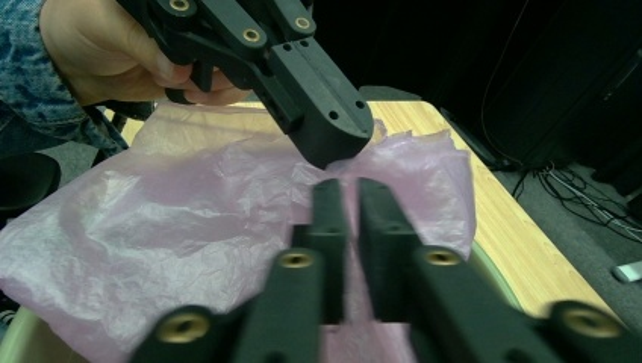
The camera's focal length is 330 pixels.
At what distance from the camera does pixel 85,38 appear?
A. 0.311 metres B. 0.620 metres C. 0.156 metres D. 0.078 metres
C. 0.156 metres

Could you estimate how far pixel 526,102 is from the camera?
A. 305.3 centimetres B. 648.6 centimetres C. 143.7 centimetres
C. 143.7 centimetres

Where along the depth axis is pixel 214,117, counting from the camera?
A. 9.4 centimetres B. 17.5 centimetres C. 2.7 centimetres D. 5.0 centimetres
B. 17.5 centimetres

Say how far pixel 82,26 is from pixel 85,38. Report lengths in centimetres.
0.7 centimetres

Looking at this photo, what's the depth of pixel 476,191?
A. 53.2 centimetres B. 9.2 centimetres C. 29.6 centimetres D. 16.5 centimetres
A. 53.2 centimetres

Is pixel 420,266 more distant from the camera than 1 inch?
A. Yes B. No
A. Yes

